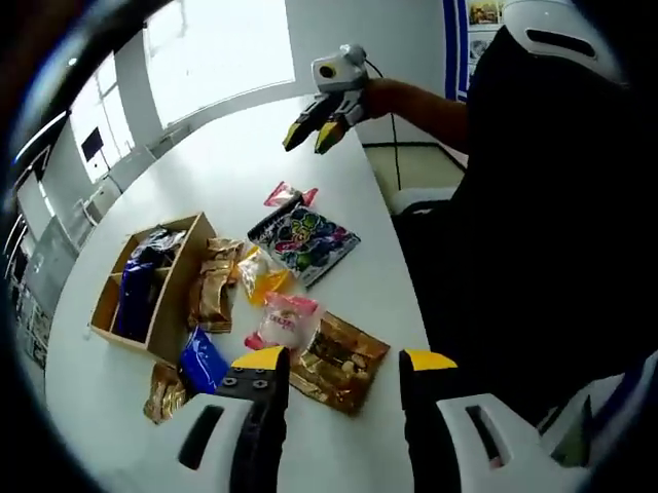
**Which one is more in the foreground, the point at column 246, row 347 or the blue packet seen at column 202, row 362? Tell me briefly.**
The blue packet seen at column 202, row 362, it seems.

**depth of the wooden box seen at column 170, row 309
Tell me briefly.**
Approximately 6.8 in.

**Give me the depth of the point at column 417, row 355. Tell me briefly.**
3.6 in, roughly.

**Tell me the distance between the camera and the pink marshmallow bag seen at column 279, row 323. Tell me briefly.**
Roughly 6.6 in.

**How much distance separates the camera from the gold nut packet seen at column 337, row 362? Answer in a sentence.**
I'd say 6.0 in.

